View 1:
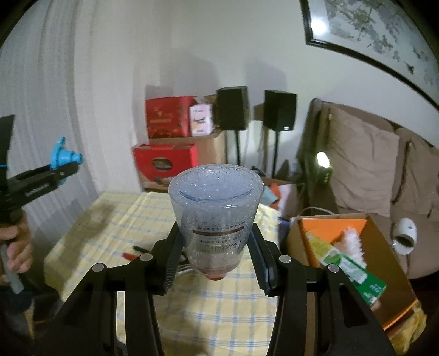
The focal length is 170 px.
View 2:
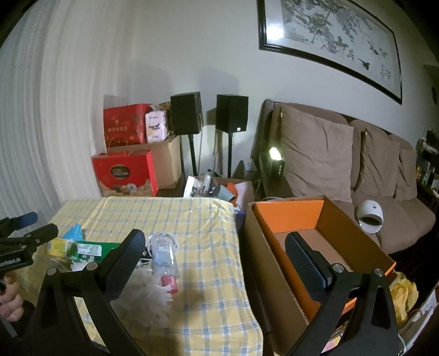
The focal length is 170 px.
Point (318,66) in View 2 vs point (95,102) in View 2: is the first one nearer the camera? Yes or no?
No
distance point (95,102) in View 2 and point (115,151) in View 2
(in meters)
0.297
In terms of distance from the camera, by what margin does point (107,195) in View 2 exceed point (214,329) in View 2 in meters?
0.614
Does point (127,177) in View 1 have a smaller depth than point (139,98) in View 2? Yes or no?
Yes
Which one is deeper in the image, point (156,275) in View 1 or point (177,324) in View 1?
point (177,324) in View 1
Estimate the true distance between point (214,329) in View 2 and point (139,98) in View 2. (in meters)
1.300
